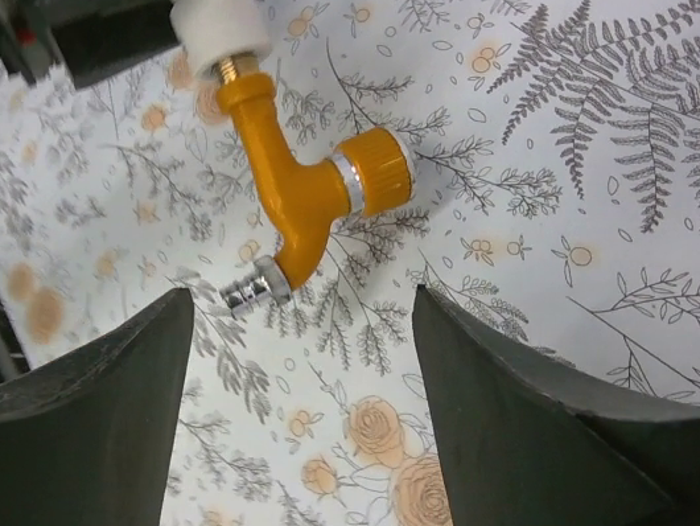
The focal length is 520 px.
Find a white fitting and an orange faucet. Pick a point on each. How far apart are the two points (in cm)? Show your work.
White fitting: pixel (215, 17), depth ≈ 21.0 cm
Orange faucet: pixel (366, 179), depth ≈ 22.3 cm
Gap in the image plane ≈ 9.0 cm
Depth gap = 22.3 − 21.0 = 1.3 cm
Total distance = √(gap in the image plane² + depth gap²) = √(9.0² + 1.3²) = 9.1 cm
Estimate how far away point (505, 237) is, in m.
0.238
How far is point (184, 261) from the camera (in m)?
0.321
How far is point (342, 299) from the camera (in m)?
0.269
